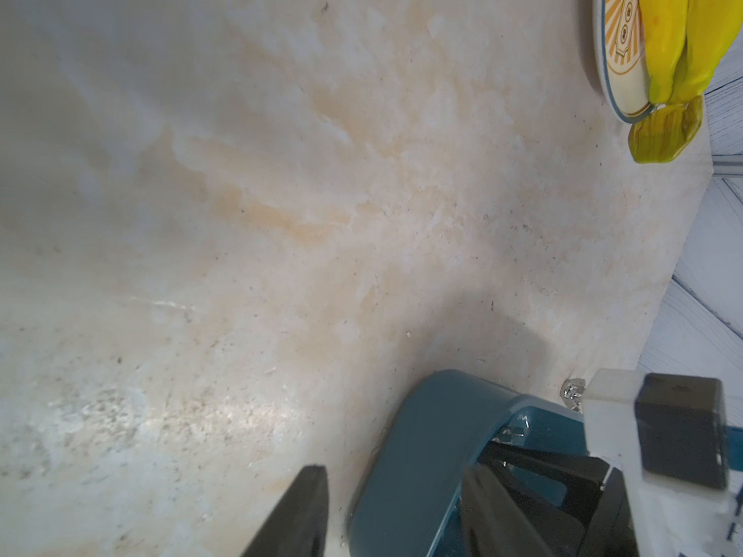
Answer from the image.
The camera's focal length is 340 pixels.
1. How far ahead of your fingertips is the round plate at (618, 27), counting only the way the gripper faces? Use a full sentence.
For the fingertips to be even with the round plate at (618, 27), the arm must advance 25.7 centimetres.
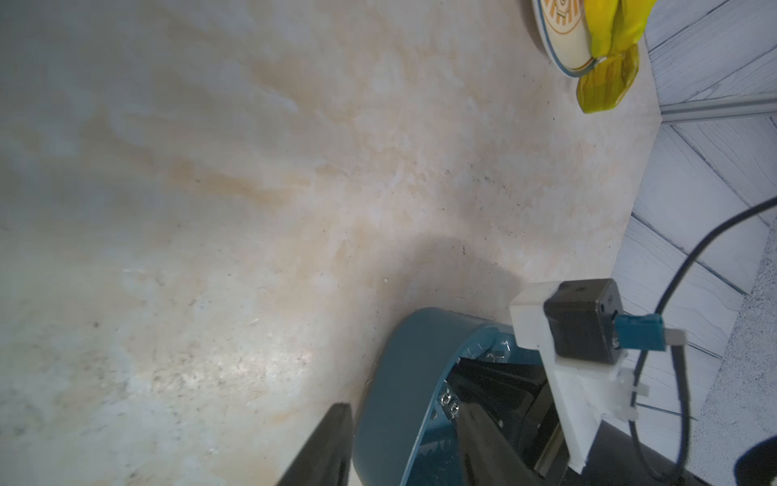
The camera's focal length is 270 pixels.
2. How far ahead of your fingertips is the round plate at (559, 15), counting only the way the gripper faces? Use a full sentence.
For the fingertips to be even with the round plate at (559, 15), the arm must advance 25.0 centimetres.
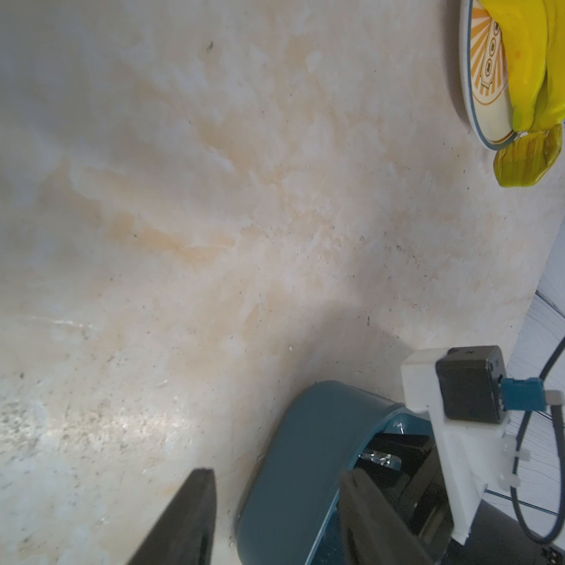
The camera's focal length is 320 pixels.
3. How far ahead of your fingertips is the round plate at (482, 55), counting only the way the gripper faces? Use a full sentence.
For the fingertips to be even with the round plate at (482, 55), the arm must advance 25.5 centimetres.
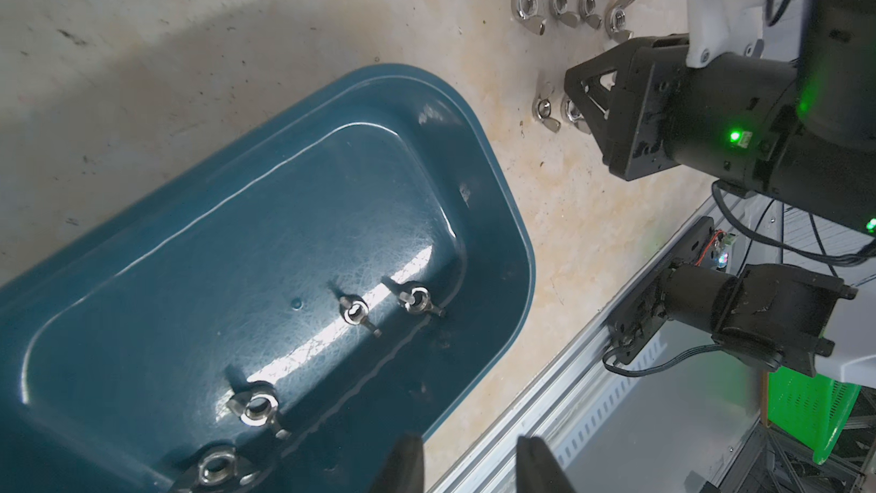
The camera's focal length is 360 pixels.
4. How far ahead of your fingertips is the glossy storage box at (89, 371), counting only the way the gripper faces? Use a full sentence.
For the fingertips to be even with the glossy storage box at (89, 371), the arm must advance 6.0 centimetres.
